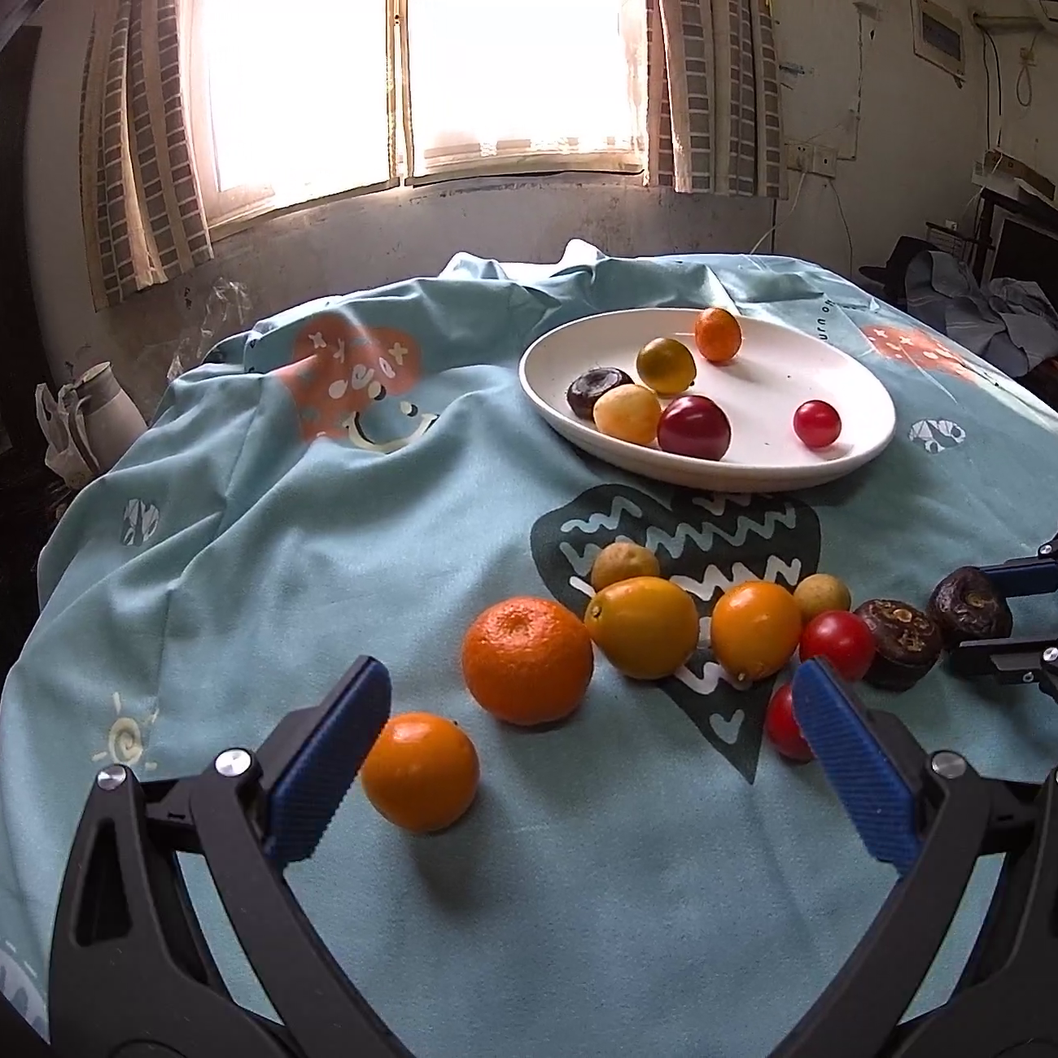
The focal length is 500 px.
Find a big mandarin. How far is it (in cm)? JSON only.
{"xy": [528, 655], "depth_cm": 15.2}
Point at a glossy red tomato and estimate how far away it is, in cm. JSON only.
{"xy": [840, 637], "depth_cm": 15.8}
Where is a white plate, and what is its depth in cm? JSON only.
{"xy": [781, 369], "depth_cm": 38.3}
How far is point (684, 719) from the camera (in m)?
0.171
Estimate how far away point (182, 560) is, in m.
0.202
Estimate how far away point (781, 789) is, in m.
0.145
